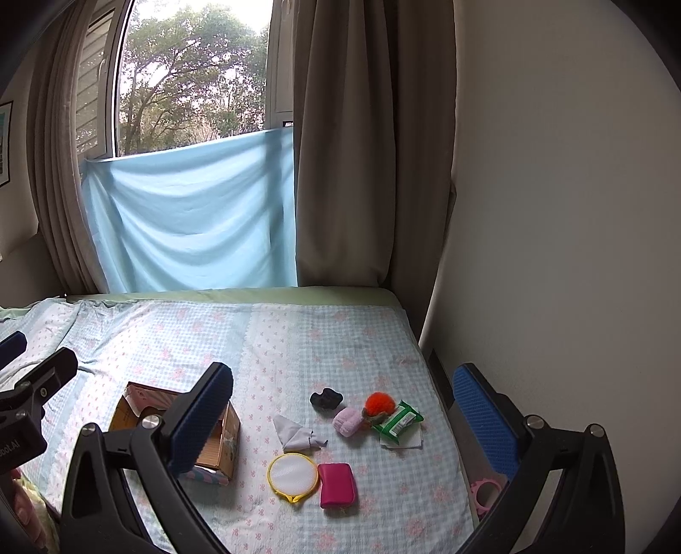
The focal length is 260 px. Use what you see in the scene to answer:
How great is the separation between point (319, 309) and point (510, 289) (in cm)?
62.3

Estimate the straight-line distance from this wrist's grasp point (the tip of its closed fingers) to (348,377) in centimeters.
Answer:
59.3

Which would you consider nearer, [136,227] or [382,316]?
[382,316]

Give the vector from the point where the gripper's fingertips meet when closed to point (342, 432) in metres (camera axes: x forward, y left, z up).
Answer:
(0.392, -0.003, -0.273)

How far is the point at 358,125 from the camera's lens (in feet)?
2.251

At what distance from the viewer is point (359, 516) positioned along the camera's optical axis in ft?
1.227

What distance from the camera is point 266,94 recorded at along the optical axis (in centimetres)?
80.8

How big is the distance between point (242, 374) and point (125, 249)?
110.0 centimetres

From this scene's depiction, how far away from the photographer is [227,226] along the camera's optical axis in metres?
1.096

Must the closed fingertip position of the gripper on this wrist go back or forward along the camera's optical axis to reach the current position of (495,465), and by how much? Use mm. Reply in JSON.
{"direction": "back", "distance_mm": 62}

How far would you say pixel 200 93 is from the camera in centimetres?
76.2

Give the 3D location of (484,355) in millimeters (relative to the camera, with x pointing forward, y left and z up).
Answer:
(670, -422, -184)

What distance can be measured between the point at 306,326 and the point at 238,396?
328mm

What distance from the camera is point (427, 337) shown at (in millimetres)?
1073

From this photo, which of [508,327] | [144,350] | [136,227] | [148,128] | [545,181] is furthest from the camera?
[136,227]

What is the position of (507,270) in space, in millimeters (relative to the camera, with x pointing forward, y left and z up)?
(569, -427, 56)

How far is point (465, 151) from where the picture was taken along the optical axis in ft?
2.271

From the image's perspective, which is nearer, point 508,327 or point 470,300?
point 508,327

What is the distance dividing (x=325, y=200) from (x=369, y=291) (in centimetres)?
39.6

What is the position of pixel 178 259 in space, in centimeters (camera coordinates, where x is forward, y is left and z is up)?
(114.5, 83.0, 16.9)

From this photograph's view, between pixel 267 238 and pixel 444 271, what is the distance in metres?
0.780

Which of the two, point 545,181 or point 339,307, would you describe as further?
point 339,307

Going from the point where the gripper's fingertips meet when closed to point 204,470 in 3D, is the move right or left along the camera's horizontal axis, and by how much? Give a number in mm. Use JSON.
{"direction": "left", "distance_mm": 269}

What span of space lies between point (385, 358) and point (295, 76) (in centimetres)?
94.7

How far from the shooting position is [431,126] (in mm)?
713

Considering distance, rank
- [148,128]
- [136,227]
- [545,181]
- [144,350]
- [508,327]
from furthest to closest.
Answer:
[136,227], [148,128], [144,350], [508,327], [545,181]

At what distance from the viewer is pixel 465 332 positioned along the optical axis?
78.2 cm
